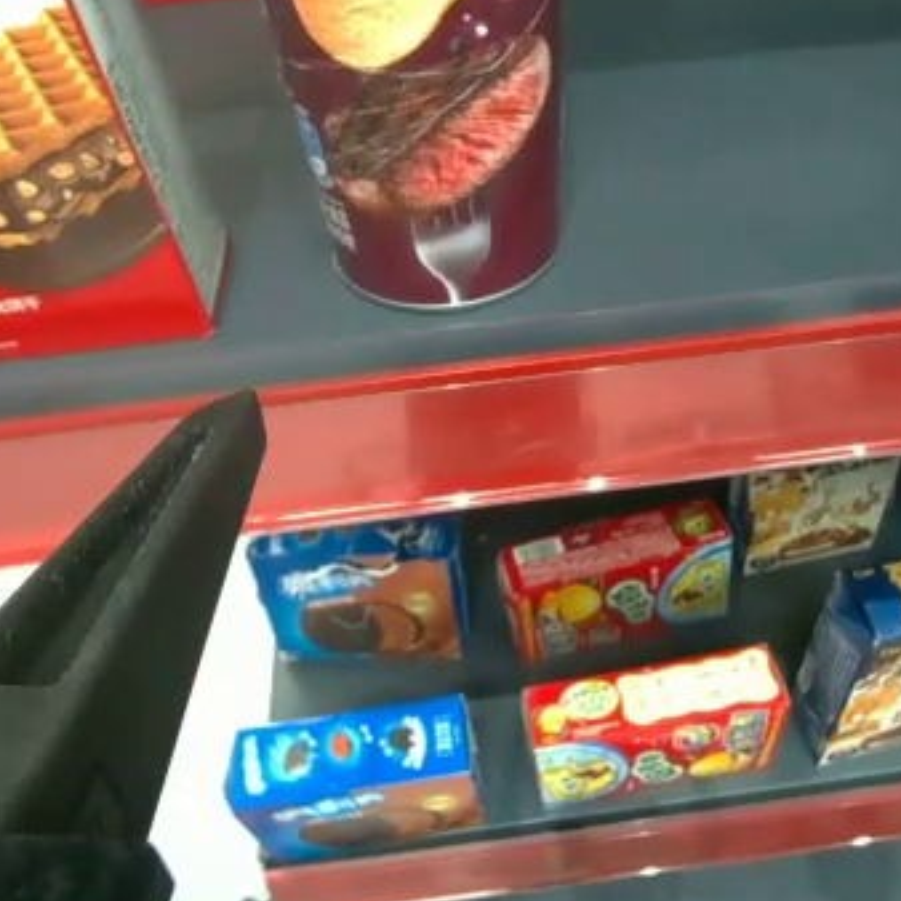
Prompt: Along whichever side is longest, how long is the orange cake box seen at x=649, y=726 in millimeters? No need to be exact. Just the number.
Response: 132

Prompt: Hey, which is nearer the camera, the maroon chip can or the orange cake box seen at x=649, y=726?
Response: maroon chip can

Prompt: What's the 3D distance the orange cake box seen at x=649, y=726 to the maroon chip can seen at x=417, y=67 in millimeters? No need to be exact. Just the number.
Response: 350

